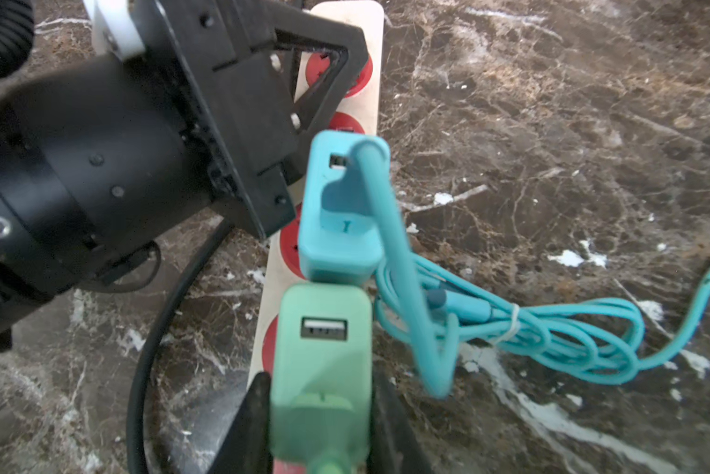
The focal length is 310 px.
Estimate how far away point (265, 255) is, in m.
0.174
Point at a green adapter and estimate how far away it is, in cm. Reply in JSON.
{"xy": [322, 354], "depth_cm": 8.0}
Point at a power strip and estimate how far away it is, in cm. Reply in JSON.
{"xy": [359, 12], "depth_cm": 18.3}
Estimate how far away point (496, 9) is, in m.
0.206
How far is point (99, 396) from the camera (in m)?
0.164
